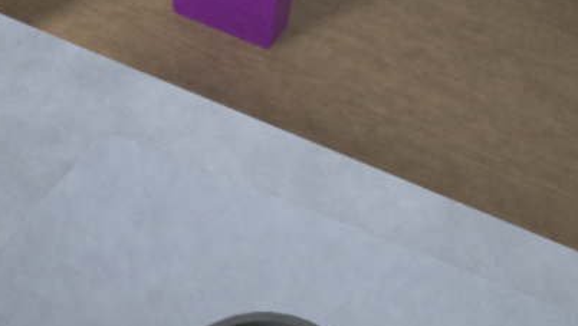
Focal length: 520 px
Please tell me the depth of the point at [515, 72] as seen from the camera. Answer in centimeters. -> 192.7
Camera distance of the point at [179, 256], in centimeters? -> 26.5
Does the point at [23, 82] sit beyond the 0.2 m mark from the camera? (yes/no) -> Yes
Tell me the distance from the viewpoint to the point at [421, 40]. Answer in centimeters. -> 196.2
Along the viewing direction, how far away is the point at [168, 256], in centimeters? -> 26.5
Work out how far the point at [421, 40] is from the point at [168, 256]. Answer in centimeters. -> 185.4
